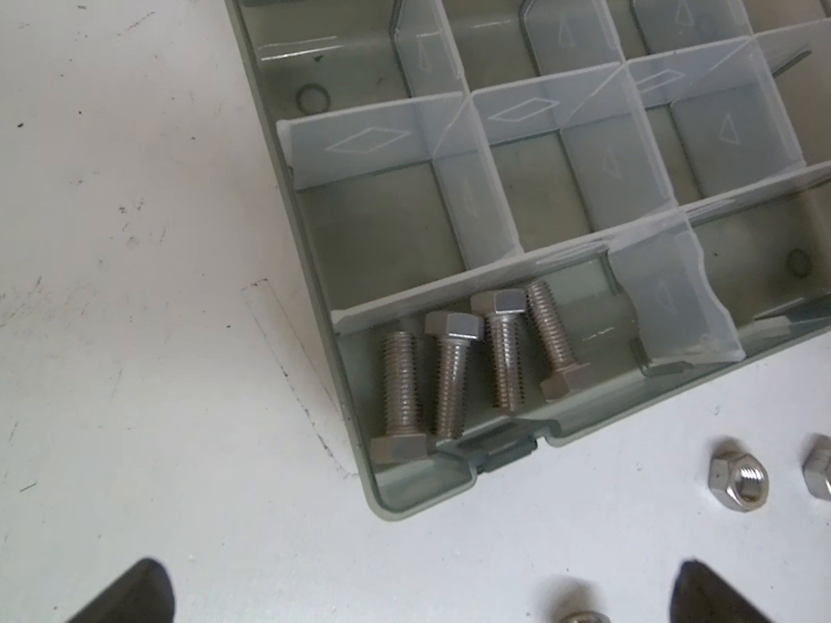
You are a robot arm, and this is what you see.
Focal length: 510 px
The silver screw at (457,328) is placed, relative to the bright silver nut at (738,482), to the left in this shot.
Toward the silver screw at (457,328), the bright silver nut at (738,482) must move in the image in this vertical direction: up.
